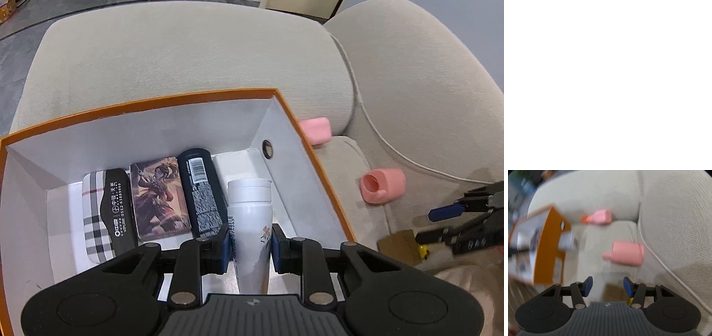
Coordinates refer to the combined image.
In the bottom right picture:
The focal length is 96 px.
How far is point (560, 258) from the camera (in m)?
0.264
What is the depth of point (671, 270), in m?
0.113
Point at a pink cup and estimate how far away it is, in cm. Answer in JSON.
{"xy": [626, 253], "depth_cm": 21.2}
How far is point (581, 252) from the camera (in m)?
0.280
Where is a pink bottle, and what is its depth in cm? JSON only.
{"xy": [601, 217], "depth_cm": 27.9}
